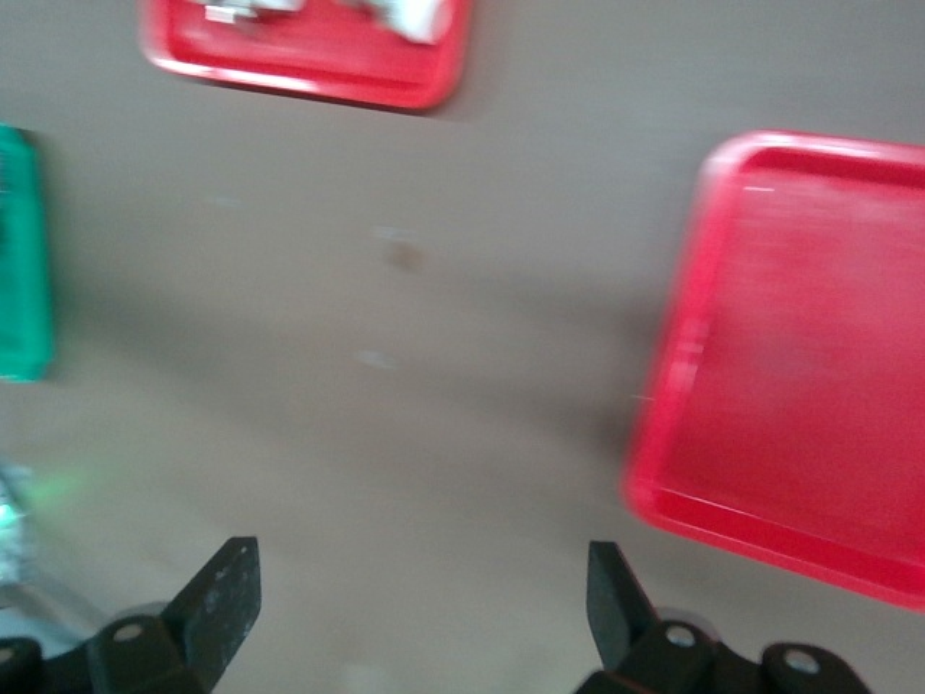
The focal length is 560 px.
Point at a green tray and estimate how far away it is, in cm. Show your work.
Pixel: (23, 259)
Edges: (26, 143), (26, 380)
Apparent size = 380 − 143 = 237 px
Physical size ≈ 32.0 cm
Depth = focal length × physical size ÷ apparent size = 560 × 32.0 ÷ 237 = 75.6 cm
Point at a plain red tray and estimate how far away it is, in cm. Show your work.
Pixel: (778, 451)
Edges: (775, 132), (775, 564)
Apparent size = 564 − 132 = 432 px
Physical size ≈ 34.4 cm
Depth = focal length × physical size ÷ apparent size = 560 × 34.4 ÷ 432 = 44.6 cm
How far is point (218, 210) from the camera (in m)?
0.615
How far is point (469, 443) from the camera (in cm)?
57.6
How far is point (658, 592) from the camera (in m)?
0.542
